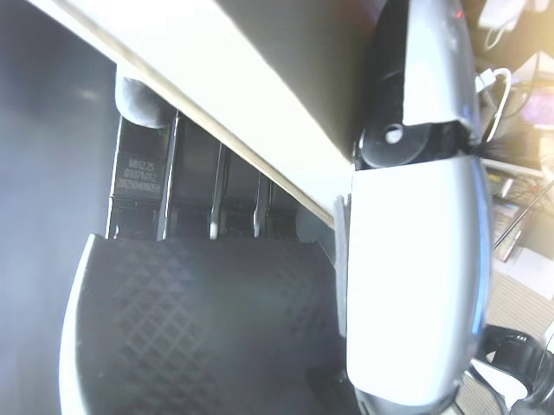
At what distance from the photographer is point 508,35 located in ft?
1.83
